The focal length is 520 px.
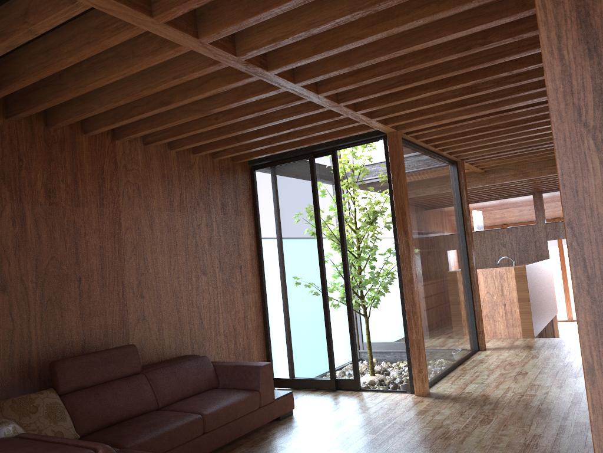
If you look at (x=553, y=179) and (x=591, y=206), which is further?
(x=553, y=179)

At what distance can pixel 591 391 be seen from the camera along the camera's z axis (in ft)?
1.50

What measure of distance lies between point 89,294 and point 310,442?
1849 mm

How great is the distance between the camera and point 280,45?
8.59 ft

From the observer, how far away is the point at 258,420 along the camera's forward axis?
152 inches

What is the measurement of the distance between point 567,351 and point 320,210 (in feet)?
10.4

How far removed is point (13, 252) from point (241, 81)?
178 cm

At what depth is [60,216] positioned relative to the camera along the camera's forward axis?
11.7 ft

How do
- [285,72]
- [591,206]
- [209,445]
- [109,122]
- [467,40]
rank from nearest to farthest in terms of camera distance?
[591,206], [467,40], [285,72], [209,445], [109,122]

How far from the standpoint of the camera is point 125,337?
389cm

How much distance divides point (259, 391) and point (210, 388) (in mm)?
410

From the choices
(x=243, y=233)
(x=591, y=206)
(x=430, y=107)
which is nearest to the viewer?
(x=591, y=206)

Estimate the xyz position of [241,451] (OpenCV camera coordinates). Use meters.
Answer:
(-0.46, 1.48, 3.49)

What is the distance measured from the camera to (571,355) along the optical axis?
546 cm

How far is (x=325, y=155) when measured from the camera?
5052 mm

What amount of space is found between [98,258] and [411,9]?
270cm

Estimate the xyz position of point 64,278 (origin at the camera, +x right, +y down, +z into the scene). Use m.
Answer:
(-1.66, 0.33, 3.53)

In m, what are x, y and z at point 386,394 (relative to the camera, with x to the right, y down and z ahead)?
(0.67, 1.45, 4.60)

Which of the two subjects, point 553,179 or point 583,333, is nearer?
point 583,333

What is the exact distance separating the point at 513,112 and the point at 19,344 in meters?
4.04

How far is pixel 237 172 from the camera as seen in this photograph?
527cm

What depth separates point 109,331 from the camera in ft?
12.4

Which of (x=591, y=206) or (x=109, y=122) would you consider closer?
(x=591, y=206)
